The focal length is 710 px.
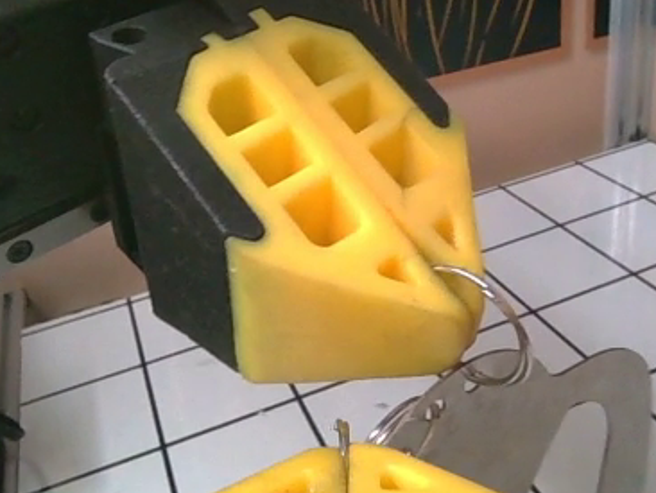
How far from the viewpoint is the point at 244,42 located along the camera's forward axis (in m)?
0.121

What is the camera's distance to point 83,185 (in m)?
0.149

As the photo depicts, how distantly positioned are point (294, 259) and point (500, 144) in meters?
0.764

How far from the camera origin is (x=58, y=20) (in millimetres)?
121

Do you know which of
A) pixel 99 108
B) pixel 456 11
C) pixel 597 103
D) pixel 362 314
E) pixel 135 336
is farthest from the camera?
pixel 597 103

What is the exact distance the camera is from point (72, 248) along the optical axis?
0.700 m

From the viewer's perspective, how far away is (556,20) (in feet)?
2.599

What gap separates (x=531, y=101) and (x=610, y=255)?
10.57 inches

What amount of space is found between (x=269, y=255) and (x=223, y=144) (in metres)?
0.020

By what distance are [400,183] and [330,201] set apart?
0.72 inches

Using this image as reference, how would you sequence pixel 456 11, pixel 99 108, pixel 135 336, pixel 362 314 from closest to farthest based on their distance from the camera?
pixel 362 314 → pixel 99 108 → pixel 135 336 → pixel 456 11

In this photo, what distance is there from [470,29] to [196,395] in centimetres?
48.4

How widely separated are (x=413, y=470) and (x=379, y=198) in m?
0.046

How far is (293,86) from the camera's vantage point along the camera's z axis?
0.119 meters

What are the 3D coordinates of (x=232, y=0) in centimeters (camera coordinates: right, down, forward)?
(-1.7, -4.4, 12.5)

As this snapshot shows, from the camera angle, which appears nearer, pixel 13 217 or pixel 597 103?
pixel 13 217

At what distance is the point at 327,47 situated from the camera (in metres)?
0.126

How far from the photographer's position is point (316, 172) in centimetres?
11.3

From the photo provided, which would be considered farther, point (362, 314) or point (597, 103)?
point (597, 103)

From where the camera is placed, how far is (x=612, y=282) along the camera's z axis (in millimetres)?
587

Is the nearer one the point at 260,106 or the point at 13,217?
the point at 260,106

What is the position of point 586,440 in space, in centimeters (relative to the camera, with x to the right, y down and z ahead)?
(16.4, 12.2, 45.0)

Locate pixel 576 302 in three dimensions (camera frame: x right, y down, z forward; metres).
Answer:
(0.201, 0.045, 0.573)
